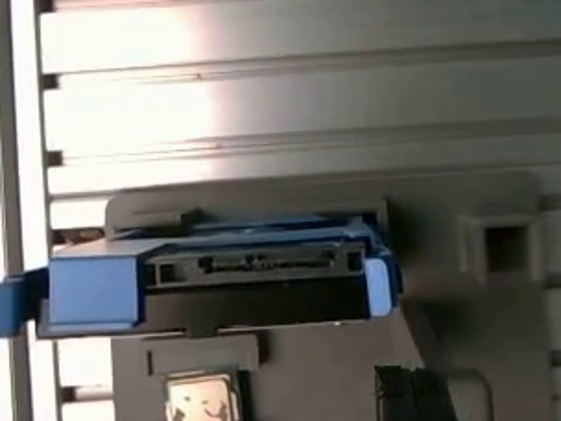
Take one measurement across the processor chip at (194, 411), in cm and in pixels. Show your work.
Actual size ≈ 3.5 cm
Endpoints: (166, 413), (238, 409)
Size in pixels = √((238 - 166)² + (413 - 409)²) = 72 px
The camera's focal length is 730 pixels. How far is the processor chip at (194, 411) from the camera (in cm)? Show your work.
Depth = focal length · actual size / size in pixels = 730 · 3.5 / 72 = 35.5 cm
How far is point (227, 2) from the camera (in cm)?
37.9
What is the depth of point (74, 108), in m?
0.376
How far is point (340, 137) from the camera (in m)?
0.377
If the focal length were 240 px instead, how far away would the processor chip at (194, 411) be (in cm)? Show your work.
Depth = focal length · actual size / size in pixels = 240 · 3.5 / 72 = 11.7 cm
